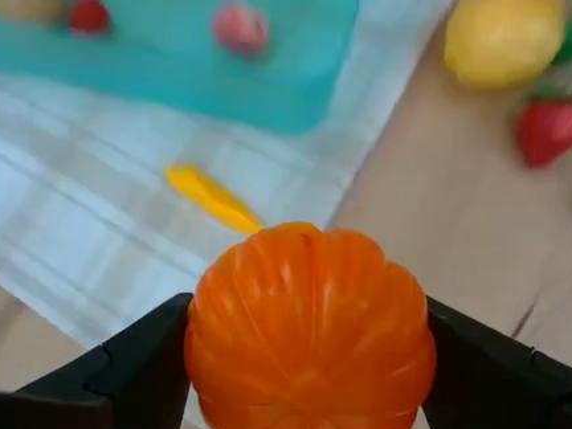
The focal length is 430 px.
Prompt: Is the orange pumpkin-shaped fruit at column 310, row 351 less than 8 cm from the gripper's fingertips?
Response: Yes.

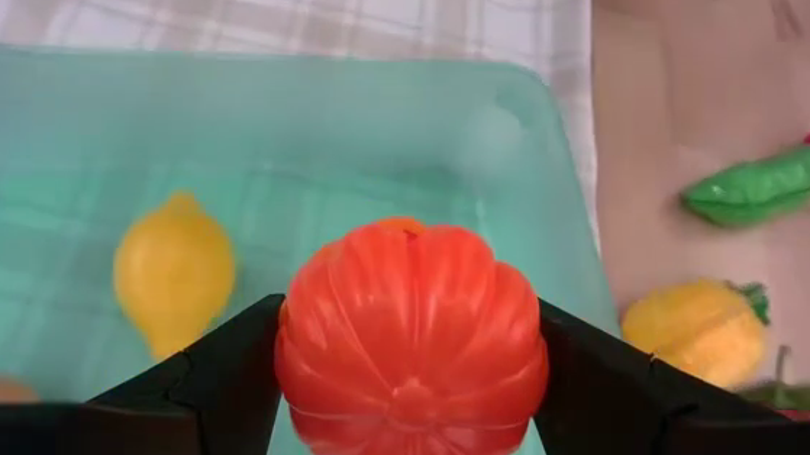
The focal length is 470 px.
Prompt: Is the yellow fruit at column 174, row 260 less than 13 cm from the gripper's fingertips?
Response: Yes.

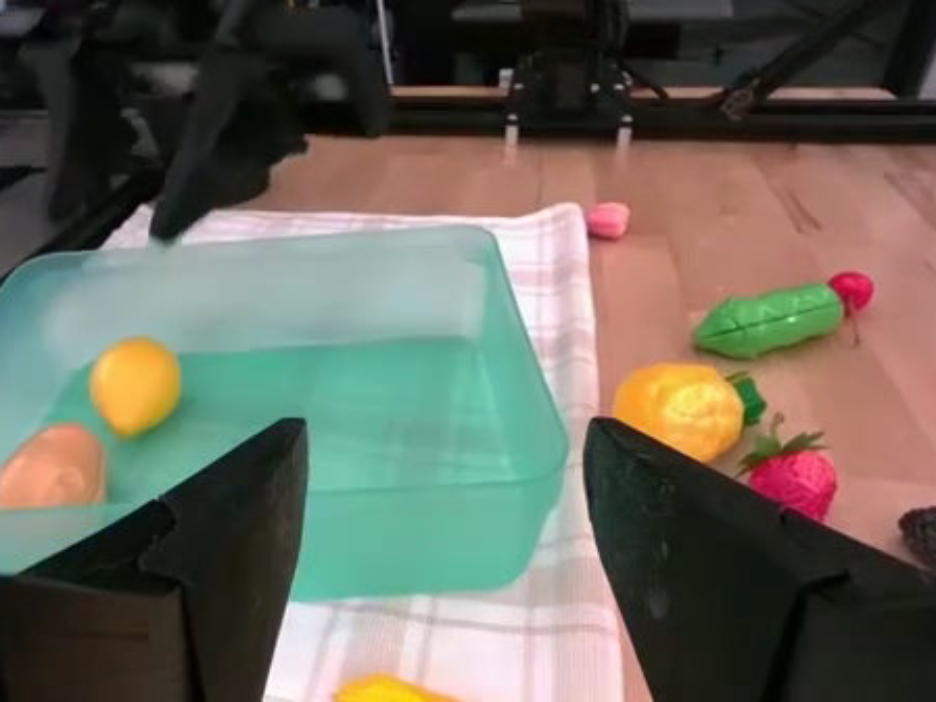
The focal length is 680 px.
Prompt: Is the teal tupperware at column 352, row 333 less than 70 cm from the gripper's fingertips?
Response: Yes.

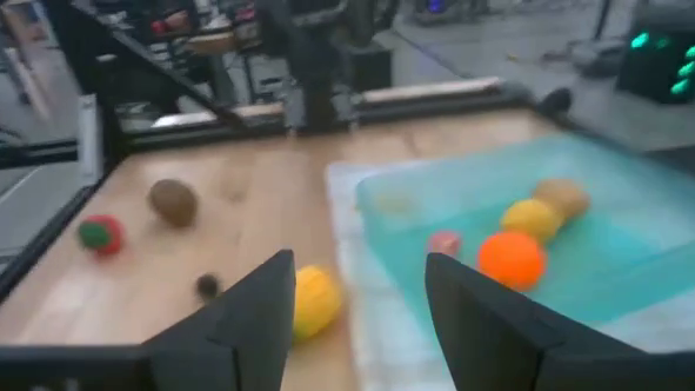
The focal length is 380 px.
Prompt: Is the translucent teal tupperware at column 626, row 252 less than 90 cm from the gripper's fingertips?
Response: Yes.

